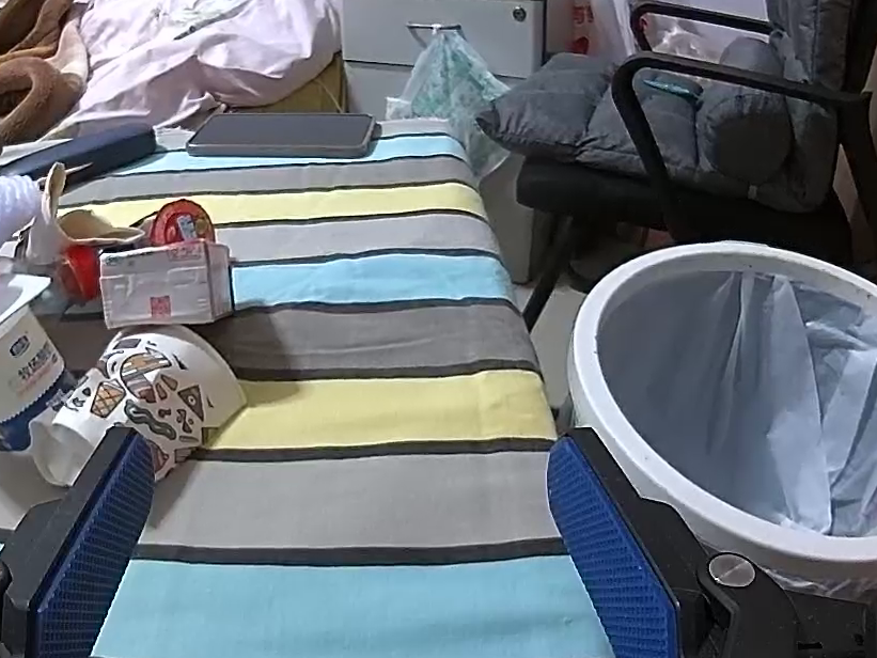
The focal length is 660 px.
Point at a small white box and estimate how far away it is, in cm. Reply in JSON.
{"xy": [178, 284], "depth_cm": 28.0}
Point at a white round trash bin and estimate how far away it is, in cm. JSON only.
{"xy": [761, 391], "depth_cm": 36.5}
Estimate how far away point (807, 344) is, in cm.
34.6
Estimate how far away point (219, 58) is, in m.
1.061
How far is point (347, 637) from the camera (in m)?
0.184
